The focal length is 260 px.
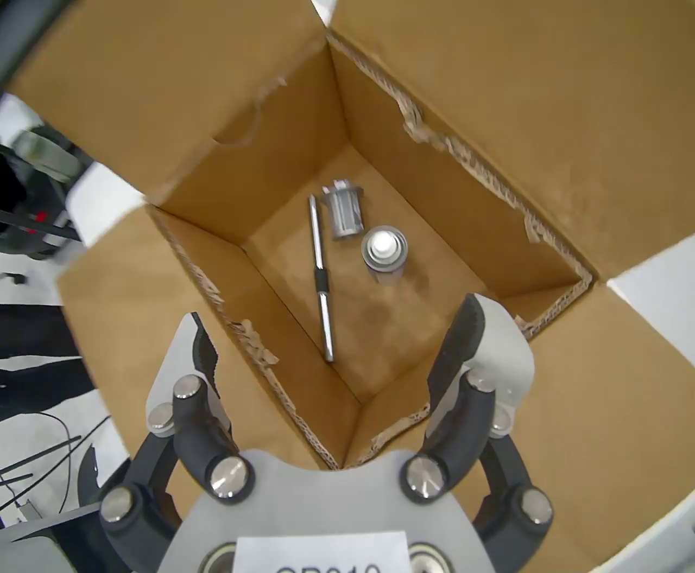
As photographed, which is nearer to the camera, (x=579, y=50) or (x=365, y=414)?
(x=579, y=50)

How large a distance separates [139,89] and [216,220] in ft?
0.50

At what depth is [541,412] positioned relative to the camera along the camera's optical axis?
0.537 ft

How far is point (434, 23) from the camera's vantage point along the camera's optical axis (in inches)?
6.36

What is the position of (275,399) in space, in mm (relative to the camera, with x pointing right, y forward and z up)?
(-53, 209, -88)

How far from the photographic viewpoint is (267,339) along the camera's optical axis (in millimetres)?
256

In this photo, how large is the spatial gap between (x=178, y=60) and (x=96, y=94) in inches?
2.59

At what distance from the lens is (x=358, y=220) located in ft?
1.06

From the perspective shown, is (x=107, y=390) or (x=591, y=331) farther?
(x=107, y=390)

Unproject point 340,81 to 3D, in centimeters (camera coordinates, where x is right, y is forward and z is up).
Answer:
(-0.1, 26.2, 21.7)

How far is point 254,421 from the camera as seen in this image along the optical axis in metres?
0.20

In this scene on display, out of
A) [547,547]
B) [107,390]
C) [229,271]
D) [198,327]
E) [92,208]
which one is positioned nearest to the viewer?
[198,327]

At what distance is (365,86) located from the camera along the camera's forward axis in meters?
0.23

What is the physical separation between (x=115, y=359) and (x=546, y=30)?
1.266 ft

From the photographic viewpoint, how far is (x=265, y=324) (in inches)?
10.92

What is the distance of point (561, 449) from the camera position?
15.5cm

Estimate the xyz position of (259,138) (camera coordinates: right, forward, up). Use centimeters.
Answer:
(-8.6, 26.7, 15.7)

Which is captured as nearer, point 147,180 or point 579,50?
point 579,50

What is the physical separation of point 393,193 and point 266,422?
0.31 meters

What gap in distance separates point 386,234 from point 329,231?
14.0 centimetres

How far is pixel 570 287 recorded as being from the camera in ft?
0.59

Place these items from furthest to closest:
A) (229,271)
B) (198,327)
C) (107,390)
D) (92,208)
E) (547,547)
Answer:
(92,208) → (229,271) → (107,390) → (547,547) → (198,327)

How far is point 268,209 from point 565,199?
1.086 feet
